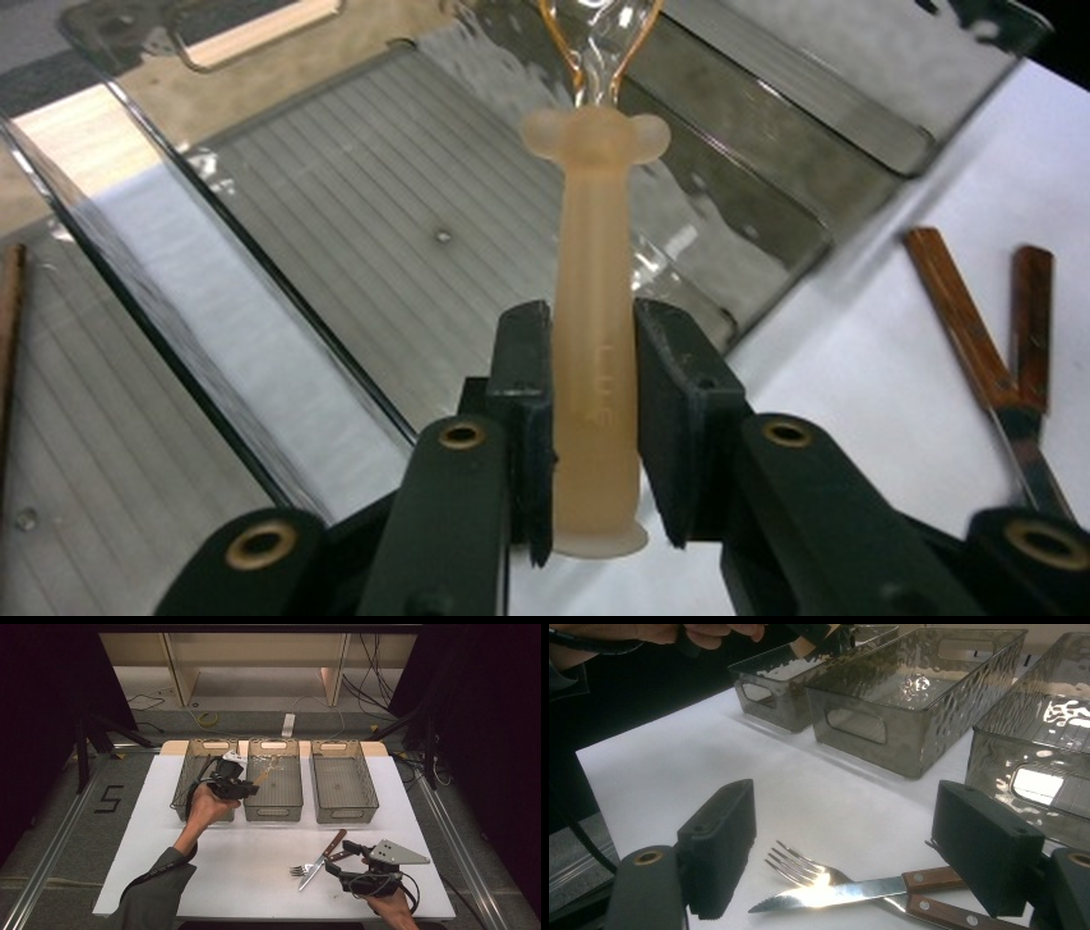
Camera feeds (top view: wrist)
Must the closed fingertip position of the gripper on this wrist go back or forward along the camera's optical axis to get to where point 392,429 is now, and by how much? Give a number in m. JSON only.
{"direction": "forward", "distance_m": 0.108}

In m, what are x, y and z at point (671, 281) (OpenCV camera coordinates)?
(0.060, -0.013, 0.265)

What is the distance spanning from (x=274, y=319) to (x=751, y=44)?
1.076 ft

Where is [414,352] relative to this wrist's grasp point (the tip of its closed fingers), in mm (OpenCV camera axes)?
(-64, 11, 123)

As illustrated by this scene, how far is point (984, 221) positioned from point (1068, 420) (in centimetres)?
11.3

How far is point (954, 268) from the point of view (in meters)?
0.277

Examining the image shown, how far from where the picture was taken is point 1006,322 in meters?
0.277

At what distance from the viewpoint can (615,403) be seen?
0.088 meters

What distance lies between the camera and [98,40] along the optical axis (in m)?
0.215

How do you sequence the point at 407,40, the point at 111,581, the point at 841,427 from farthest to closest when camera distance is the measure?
1. the point at 407,40
2. the point at 841,427
3. the point at 111,581

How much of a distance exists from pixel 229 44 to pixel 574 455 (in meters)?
0.278

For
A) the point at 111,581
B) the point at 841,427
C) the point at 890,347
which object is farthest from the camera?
the point at 890,347

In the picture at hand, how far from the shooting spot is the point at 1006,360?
265 millimetres

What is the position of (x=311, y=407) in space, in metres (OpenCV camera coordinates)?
(-0.093, 0.040, 0.223)

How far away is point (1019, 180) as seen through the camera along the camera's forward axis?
0.325 m

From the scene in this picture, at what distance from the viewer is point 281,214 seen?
262 millimetres

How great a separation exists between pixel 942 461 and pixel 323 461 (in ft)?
0.849

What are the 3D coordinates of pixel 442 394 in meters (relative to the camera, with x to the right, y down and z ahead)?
(-0.042, 0.035, 0.229)

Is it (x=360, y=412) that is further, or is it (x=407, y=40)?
(x=407, y=40)

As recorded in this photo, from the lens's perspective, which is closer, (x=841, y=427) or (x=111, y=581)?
(x=111, y=581)

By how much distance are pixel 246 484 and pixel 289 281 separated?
8.8 centimetres

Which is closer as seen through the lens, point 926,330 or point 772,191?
point 772,191

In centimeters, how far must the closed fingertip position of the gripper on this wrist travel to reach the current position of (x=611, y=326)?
2.7

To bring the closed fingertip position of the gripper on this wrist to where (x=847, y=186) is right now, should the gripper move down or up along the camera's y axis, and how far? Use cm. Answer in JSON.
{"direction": "up", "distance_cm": 5.8}

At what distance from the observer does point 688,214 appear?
24.9 cm

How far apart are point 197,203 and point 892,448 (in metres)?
0.334

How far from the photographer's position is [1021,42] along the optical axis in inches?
10.89
